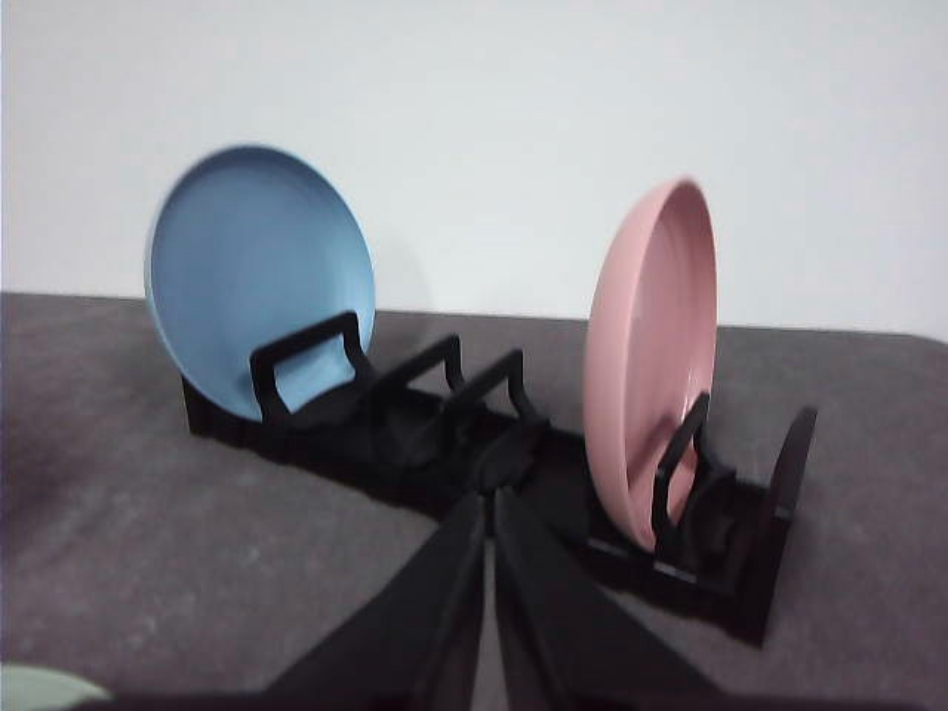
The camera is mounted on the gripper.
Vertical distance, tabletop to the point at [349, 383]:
24 millimeters
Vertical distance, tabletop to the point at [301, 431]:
20 millimeters
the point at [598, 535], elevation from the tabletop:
27 millimeters
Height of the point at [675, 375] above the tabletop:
71 millimeters
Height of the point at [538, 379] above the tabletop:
0 millimeters
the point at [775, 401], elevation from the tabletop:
0 millimeters
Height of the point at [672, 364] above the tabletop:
81 millimeters
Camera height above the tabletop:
255 millimeters
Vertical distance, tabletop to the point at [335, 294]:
80 millimeters
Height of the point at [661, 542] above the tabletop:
34 millimeters
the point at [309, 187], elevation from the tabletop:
166 millimeters
